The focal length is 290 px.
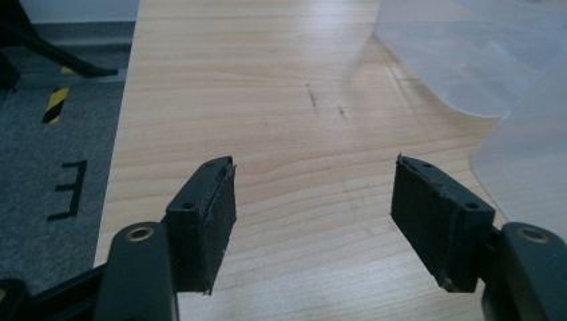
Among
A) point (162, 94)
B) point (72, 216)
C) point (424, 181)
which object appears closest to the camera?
point (424, 181)

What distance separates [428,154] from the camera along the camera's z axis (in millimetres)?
216

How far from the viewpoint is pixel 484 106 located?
0.221m

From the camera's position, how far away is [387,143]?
0.219 metres

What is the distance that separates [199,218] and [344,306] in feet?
0.363

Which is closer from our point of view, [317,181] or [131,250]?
[131,250]

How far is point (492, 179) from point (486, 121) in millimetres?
78

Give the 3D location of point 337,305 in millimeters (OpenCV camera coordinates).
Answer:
(27, 74, 147)

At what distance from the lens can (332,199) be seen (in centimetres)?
18.5

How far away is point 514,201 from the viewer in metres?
0.180

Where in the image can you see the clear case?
(468, 60)

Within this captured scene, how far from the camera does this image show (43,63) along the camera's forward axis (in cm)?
115.5

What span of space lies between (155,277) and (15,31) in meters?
1.321

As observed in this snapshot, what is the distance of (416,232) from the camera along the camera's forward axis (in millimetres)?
90

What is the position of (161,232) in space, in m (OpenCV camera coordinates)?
(-0.028, 0.016, 0.067)

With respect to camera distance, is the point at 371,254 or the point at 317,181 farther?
the point at 317,181

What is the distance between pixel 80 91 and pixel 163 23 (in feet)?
3.361

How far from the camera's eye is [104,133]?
0.965 metres
